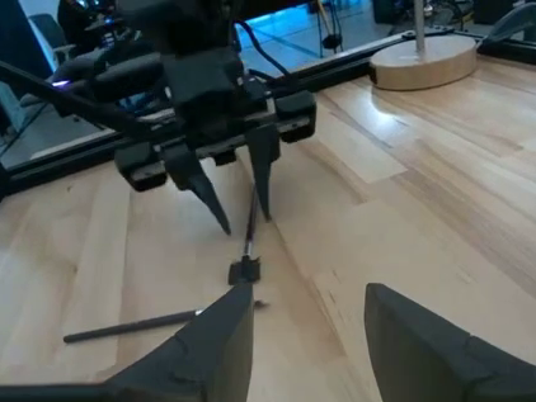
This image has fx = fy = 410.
### With a tolerance of 2 inches, is the gripper pointed at the brush located at (x=249, y=247)?
1: Yes
2: No
2

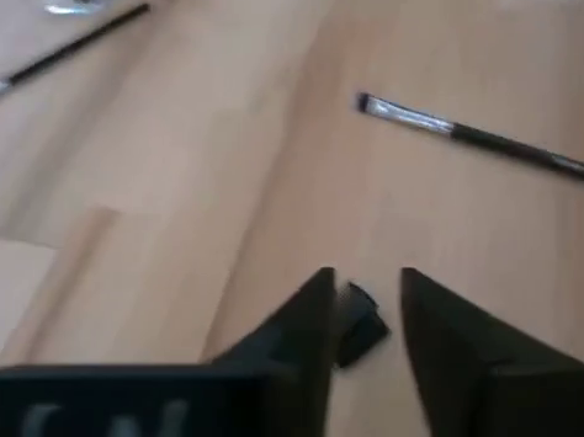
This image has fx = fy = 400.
### With a tolerance of 2 inches, is the gripper pointed at the mid-table brush located at (x=515, y=147)?
1: Yes
2: No
2

